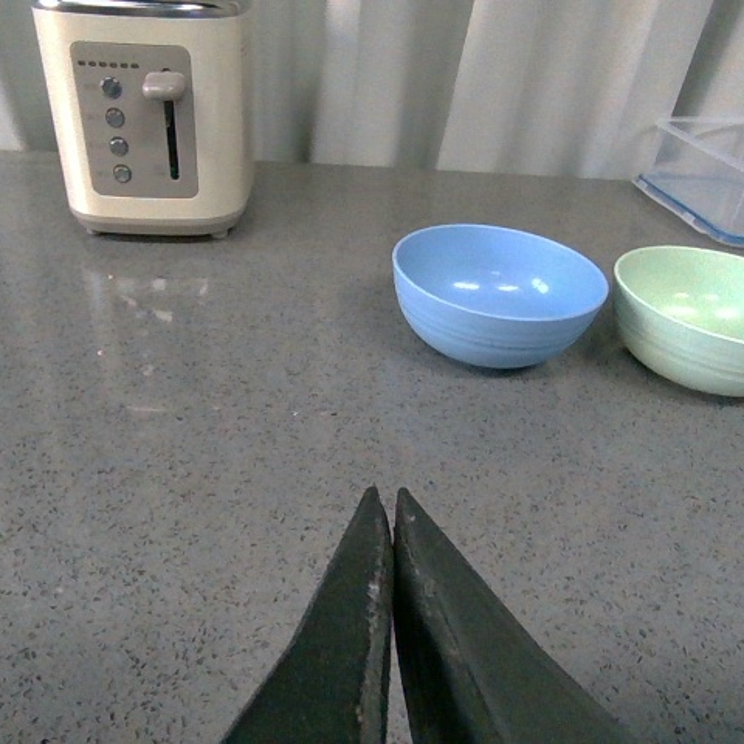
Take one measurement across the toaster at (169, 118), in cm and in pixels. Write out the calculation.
Real span ≈ 14.8 cm
Edge pixels: (53, 118), (250, 118)
Span in the image = 250 − 53 = 197 px
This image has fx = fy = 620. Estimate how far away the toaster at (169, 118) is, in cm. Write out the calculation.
Depth = focal length × real span / span in the image = 620 × 14.8 / 197 = 46.6 cm
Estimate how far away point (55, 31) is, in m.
0.421
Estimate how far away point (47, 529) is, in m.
0.271
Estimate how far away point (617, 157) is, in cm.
74.8
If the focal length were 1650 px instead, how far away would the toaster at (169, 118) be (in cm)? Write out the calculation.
Depth = focal length × real span / span in the image = 1650 × 14.8 / 197 = 124.0 cm
